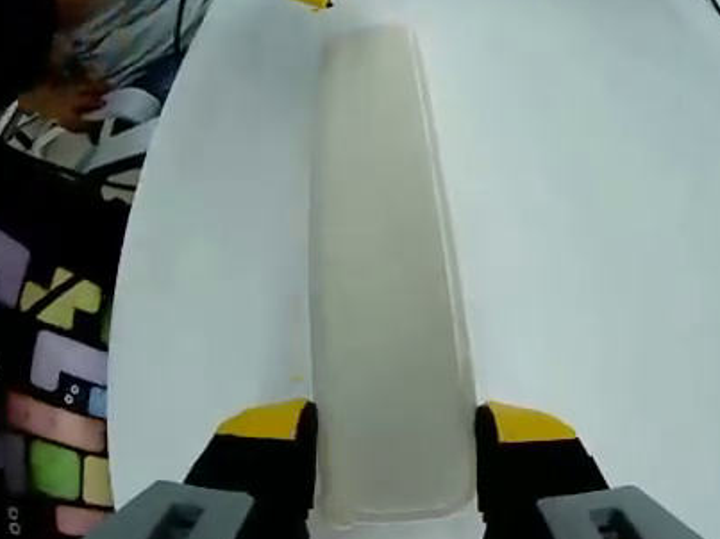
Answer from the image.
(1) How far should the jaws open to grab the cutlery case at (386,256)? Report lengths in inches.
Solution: Best guess: 1.9 inches.
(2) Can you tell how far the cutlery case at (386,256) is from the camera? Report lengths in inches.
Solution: It's about 4.9 inches away.
